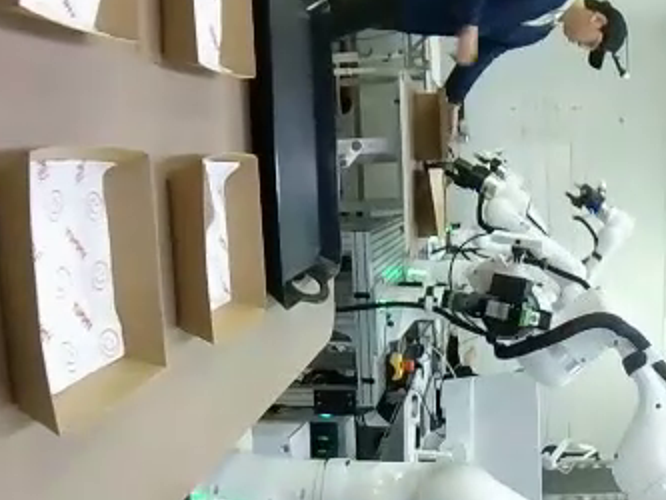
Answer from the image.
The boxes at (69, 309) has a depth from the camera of 1.3 ft.
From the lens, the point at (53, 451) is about 1.3 ft away.
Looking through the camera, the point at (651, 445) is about 2.9 ft away.
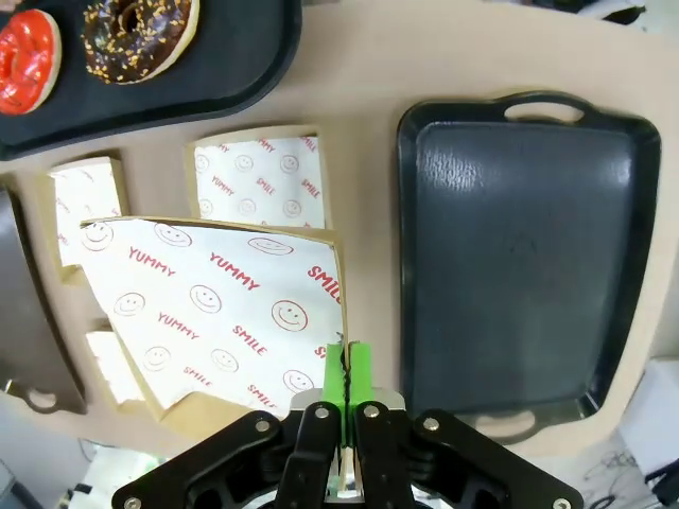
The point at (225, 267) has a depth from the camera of 0.5 ft.
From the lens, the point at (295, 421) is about 0.4 ft away.
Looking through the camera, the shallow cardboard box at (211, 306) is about 0.5 ft away.
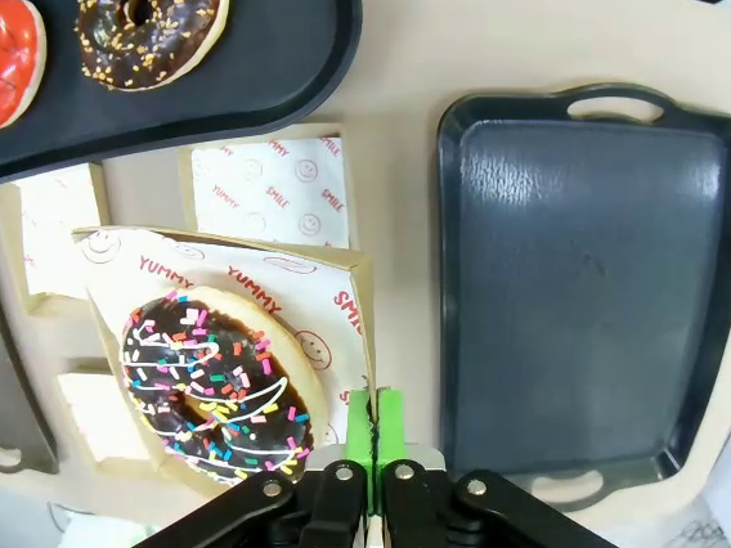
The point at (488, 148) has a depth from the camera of 1.1 ft.
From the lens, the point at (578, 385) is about 1.3 ft away.
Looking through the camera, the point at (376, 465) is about 0.4 ft away.
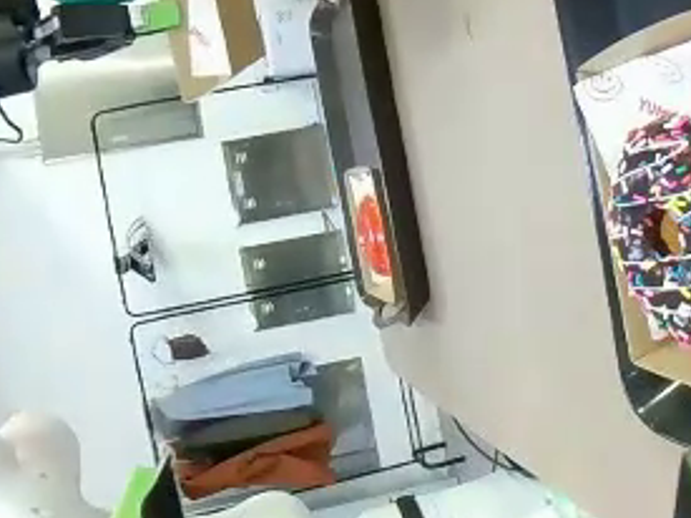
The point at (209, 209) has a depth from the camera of 15.2 ft.
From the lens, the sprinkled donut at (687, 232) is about 1.1 ft away.
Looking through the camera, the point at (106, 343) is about 14.8 ft away.
